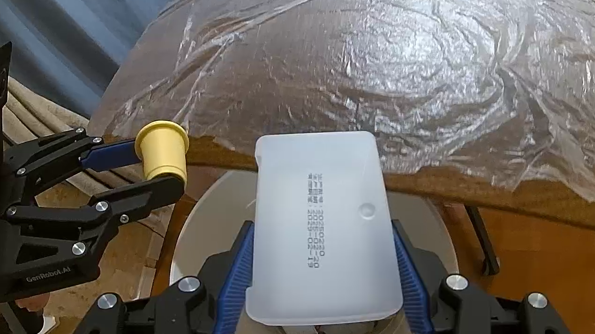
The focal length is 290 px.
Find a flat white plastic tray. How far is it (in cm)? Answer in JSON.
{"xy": [323, 224], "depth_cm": 10.9}
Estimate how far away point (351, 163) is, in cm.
12.4
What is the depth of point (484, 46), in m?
0.172
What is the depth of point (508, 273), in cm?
68.8
